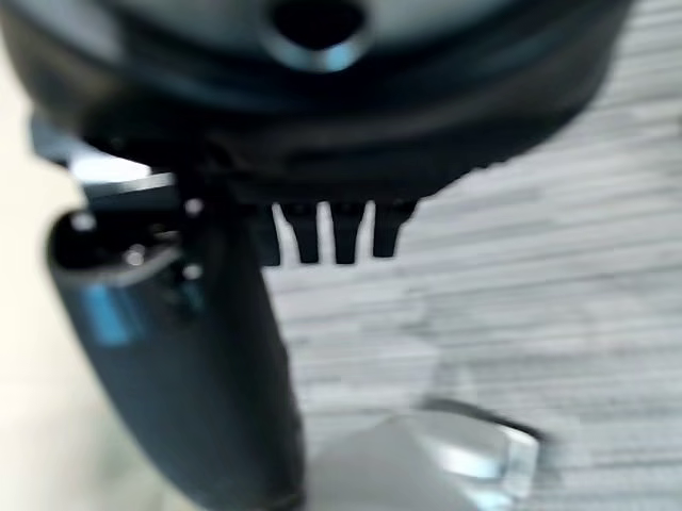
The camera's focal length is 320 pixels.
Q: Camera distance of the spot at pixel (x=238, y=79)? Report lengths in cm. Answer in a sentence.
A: That's 4.6 centimetres.
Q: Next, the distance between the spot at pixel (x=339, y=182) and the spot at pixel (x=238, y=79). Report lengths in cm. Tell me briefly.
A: About 2.8 centimetres, straight-line.
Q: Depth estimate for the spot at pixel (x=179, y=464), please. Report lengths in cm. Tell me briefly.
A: Maybe 7.1 centimetres.
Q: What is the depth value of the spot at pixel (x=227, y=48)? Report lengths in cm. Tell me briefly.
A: About 4.4 centimetres from the camera.
